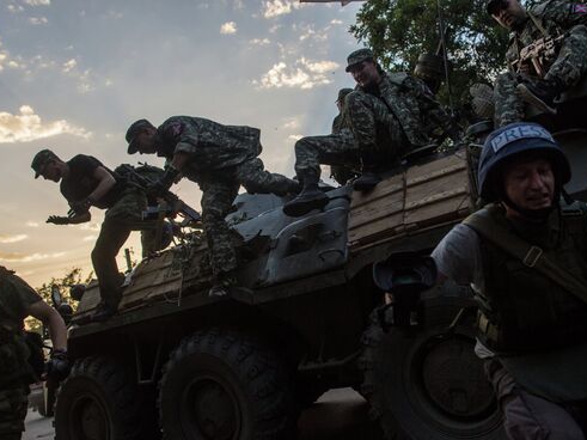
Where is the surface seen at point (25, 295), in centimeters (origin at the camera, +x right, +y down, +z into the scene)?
(-188, 53, 412)

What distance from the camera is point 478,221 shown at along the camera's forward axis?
2115 millimetres

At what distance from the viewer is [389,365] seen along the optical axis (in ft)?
12.0

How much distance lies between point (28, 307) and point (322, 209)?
225 cm

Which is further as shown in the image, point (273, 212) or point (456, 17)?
point (456, 17)

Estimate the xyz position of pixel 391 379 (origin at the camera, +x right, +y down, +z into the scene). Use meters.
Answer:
(0.62, 1.00, 3.66)

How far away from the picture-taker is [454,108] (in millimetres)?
5244

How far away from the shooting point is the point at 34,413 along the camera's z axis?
17.1 metres

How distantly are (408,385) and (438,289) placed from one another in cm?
63

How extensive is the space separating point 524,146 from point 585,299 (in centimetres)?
56

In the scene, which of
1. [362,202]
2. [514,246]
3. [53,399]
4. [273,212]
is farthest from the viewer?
[53,399]

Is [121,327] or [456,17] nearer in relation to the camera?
[121,327]

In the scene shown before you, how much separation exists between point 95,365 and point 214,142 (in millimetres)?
2610

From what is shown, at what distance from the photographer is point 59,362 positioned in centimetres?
377

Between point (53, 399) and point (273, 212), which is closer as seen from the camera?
point (273, 212)

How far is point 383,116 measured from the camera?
15.2 feet

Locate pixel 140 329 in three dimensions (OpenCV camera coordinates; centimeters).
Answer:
(-147, 105, 563)

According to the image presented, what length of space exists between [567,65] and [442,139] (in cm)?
171

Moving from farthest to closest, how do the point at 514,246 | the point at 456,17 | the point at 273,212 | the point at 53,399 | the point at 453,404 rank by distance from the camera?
the point at 456,17, the point at 53,399, the point at 273,212, the point at 453,404, the point at 514,246

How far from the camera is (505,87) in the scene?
370cm

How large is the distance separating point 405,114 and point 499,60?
41.1ft

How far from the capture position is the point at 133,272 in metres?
5.95

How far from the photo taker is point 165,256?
568cm
